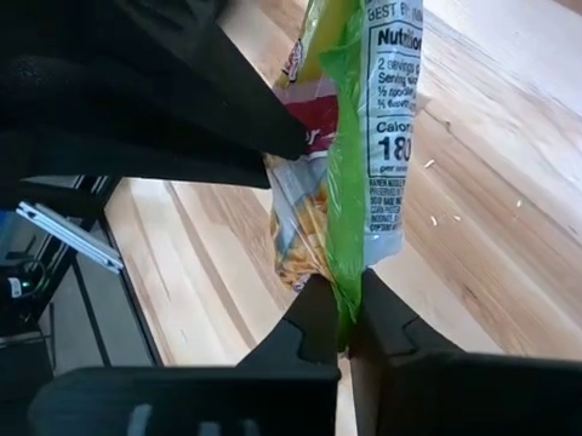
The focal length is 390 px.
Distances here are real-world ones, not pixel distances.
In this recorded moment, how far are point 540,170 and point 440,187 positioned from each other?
0.06 metres

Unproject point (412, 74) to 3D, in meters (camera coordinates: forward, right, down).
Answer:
(0.088, 0.028, -0.032)

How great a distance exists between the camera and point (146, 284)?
1.658ft

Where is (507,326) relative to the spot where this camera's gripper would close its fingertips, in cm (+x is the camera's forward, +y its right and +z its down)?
(13.8, 12.7, 5.0)

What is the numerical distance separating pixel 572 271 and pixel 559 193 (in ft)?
0.16

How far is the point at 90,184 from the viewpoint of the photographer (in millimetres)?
584

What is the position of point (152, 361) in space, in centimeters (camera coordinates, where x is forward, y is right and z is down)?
(47.9, -17.1, 17.7)

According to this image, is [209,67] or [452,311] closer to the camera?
[209,67]

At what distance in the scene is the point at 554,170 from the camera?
0.787 ft

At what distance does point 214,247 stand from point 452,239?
254 mm

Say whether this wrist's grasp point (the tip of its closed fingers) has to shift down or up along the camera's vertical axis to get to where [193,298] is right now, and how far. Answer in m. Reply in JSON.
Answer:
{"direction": "down", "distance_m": 0.072}

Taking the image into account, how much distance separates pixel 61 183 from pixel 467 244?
0.55 m

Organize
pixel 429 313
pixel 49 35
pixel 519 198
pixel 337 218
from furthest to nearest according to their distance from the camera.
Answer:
pixel 429 313, pixel 519 198, pixel 337 218, pixel 49 35

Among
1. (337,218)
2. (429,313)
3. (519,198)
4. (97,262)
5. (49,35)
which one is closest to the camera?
(49,35)

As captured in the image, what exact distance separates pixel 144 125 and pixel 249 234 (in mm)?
313

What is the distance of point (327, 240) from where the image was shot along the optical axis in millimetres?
93

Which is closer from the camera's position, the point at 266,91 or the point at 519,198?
the point at 266,91

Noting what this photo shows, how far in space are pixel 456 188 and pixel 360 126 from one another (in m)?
0.21

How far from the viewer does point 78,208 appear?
56.5 cm

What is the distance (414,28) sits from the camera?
0.285 ft

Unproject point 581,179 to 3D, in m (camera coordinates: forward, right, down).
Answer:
(0.231, 0.174, -0.023)

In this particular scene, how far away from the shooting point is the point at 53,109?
0.08 meters

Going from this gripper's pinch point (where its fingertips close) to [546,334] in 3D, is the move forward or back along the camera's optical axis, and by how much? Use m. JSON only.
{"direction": "forward", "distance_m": 0.124}

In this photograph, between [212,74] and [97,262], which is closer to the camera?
[212,74]

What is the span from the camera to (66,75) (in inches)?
2.95

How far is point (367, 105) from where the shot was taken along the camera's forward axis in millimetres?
87

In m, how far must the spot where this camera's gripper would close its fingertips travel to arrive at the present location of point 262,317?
0.28
